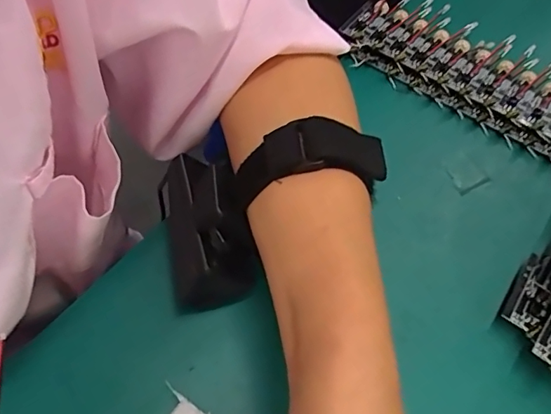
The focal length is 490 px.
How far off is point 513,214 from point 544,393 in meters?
0.101

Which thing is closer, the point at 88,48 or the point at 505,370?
the point at 88,48

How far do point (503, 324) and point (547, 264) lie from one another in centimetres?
3.9

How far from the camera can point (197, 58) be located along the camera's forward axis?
215 mm

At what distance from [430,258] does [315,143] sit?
0.115 meters

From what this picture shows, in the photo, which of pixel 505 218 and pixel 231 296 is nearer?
pixel 231 296

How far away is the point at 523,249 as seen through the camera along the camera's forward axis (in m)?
0.263

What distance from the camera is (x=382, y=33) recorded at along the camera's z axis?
335 mm

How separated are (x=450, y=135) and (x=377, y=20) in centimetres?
10.1

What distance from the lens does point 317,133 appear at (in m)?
0.200

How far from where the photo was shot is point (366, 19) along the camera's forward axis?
349 millimetres

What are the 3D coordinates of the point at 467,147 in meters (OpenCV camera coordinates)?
(0.119, -0.037, 0.310)

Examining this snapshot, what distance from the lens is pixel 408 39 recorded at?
337 mm

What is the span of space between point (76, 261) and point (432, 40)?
26.7 centimetres

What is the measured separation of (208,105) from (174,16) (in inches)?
2.02

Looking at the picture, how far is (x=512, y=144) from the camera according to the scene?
0.308m

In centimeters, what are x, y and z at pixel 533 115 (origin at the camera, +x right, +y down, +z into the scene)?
(15.8, -5.6, 30.6)

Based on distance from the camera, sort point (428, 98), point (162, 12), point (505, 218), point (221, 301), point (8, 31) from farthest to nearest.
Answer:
point (428, 98) → point (505, 218) → point (221, 301) → point (162, 12) → point (8, 31)

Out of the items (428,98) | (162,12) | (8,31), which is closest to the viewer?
(8,31)

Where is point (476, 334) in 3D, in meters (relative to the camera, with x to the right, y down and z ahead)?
(0.098, 0.062, 0.244)

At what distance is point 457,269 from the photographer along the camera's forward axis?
10.44 inches

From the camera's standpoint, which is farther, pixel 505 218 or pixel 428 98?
pixel 428 98

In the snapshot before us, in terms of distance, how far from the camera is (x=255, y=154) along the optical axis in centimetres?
21.5
